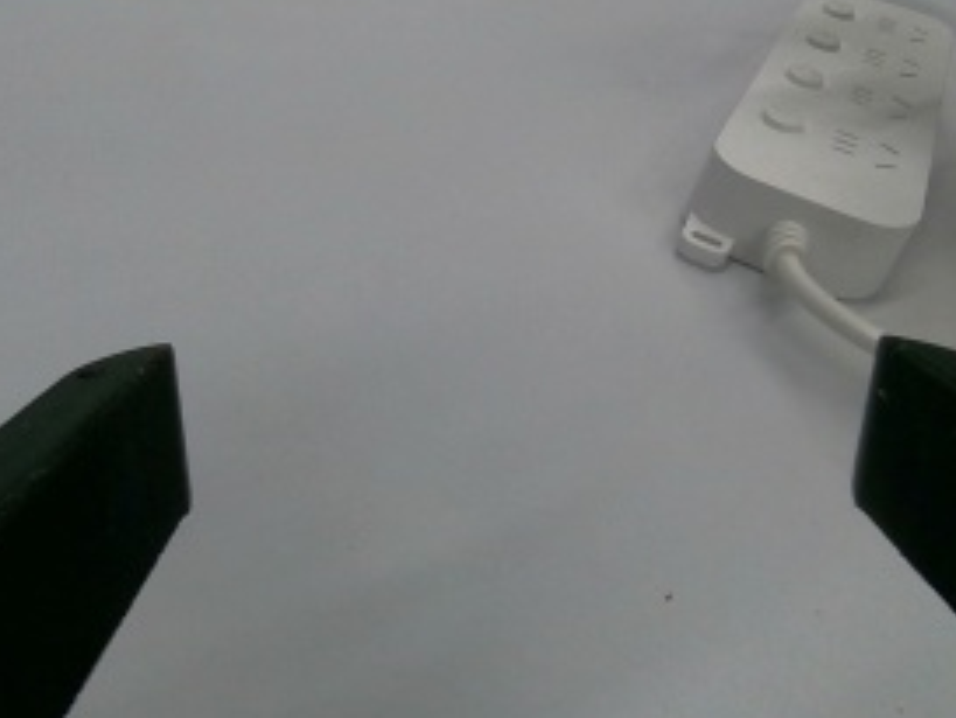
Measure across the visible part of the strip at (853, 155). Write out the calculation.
Physical size: about 6.6 cm
Edges: (732, 111), (929, 183)
Size in the image = sqrt((929 - 732)^2 + (183 - 111)^2) = 210 px
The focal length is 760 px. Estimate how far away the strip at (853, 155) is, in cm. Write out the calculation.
Depth = focal length * physical size / size in the image = 760 * 6.6 / 210 = 23.9 cm
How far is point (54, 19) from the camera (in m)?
0.340
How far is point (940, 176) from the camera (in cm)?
31.5
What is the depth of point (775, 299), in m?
0.249
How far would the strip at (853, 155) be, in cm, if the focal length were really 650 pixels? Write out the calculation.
Depth = focal length * physical size / size in the image = 650 * 6.6 / 210 = 20.4 cm
